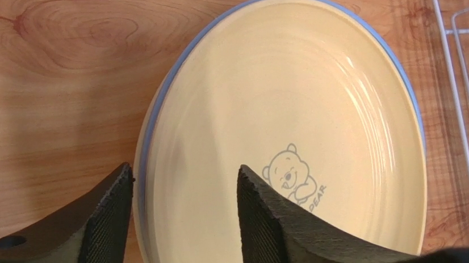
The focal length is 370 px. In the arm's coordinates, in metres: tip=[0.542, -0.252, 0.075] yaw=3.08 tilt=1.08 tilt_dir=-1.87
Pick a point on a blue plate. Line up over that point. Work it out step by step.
Blue plate: pixel (143, 148)
Where the gripper would land: (167, 175)
Error right in the picture ≈ -0.014 m
Error up in the picture ≈ 0.011 m
Picture right, in the arm's axes = (cos(yaw), sin(yaw)) = (cos(3.08), sin(3.08)) = (-0.998, 0.062)
Picture up, in the arm's axes = (-sin(yaw), cos(yaw)) = (-0.062, -0.998)
Move = error right × picture right + error up × picture up = -0.014 × (-0.998, 0.062) + 0.011 × (-0.062, -0.998) = (0.013, -0.012) m
New position = tip + move = (0.542, -0.252) + (0.013, -0.012) = (0.555, -0.264) m
Length of the move = √(0.013² + (-0.012)²) = 0.018 m
Lined up before moving (within 0.02 m)? 0.018 < 0.02, so yes
